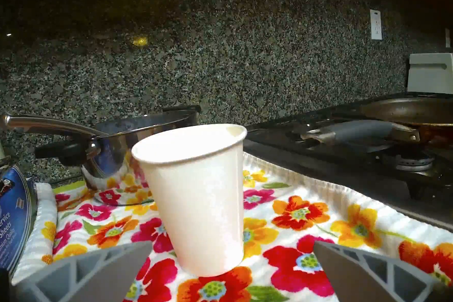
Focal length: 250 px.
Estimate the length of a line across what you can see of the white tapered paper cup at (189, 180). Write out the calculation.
True span ≈ 12.4 cm
Edge pixels: (189, 126), (189, 272)
Span in pixels = 272 - 126 = 146 px
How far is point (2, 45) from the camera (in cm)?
39.1
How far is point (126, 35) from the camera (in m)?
0.501
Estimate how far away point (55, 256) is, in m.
0.233
